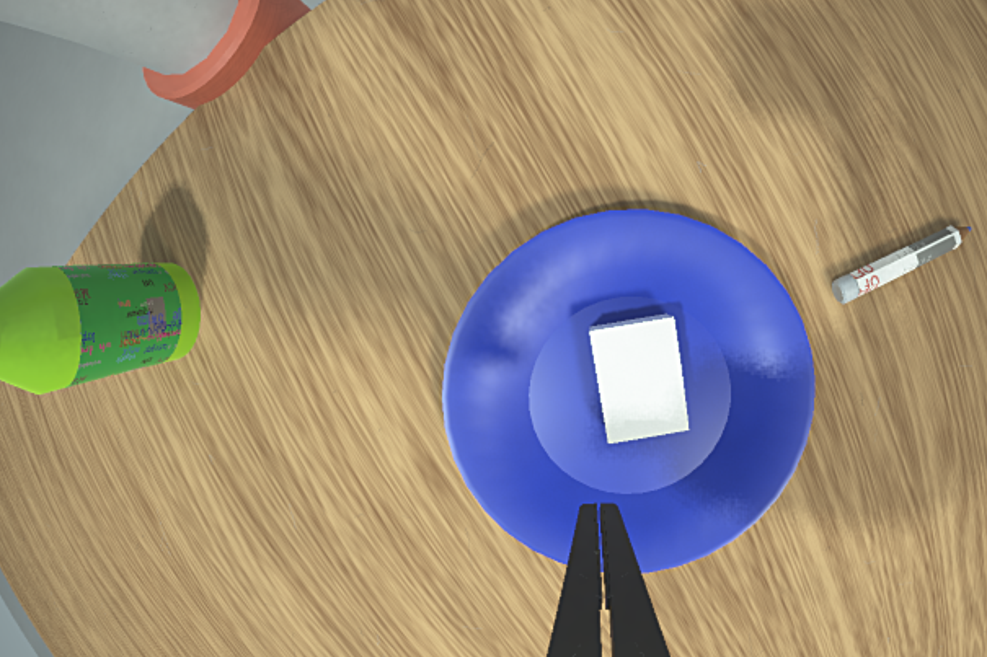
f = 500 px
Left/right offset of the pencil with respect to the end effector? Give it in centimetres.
right by 13.6
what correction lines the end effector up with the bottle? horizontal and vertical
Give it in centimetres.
left by 20.4 / up by 5.7
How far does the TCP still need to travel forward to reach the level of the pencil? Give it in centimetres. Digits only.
7.4
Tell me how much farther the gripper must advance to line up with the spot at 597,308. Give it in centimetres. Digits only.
7.8
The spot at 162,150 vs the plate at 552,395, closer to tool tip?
plate
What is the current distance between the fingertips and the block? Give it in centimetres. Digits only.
5.8
